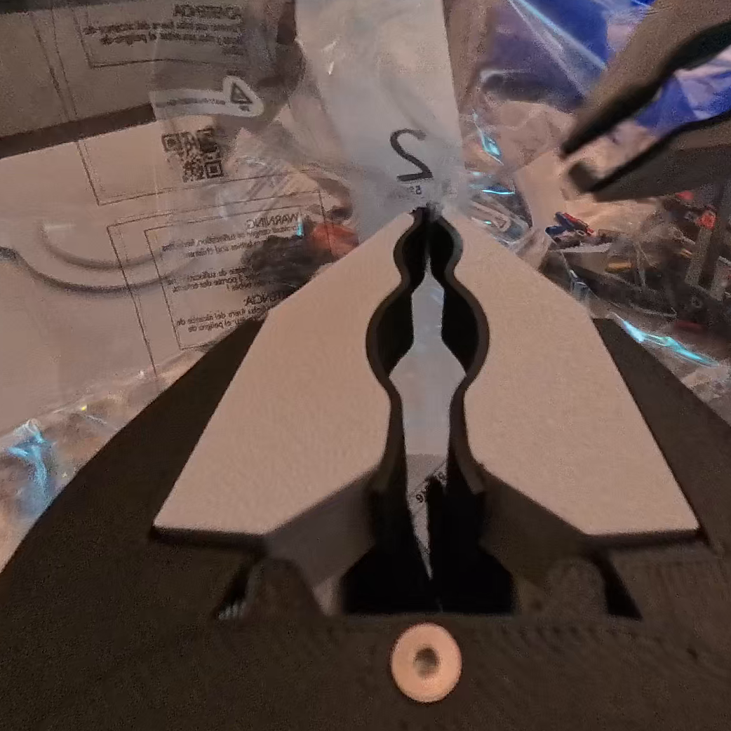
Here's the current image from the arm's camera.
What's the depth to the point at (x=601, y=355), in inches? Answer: 3.3 inches
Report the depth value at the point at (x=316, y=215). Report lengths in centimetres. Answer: 16.8 centimetres
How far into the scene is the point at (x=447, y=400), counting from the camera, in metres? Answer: 0.228 metres
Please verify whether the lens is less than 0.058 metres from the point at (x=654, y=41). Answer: no
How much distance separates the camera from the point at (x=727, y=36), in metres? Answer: 0.117 metres
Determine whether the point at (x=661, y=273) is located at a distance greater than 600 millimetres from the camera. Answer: no
